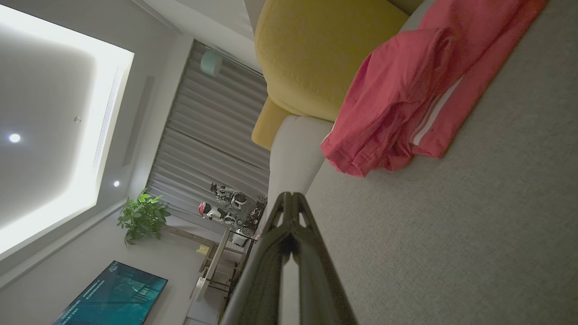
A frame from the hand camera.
Kindly provide the distance between the surface at x=500, y=146 and the surface at x=194, y=174.
4.24 meters
What depth does the camera see the surface at x=178, y=220 at?
4.06 meters
Next, the distance between the surface at x=482, y=303 and the surface at x=126, y=156.
4.32 meters
If you stretched a string from the surface at x=462, y=108 straight to the surface at x=178, y=220, how long would it be?
4.52 meters
Judge whether the surface at x=462, y=108 lies more than 0.1 meters away from the camera. Answer yes or no.
yes
From the camera, how far is the surface at x=500, y=146?
0.16 meters
Tell me the depth offset from the surface at x=482, y=303 to the surface at x=254, y=151.
3.76 meters
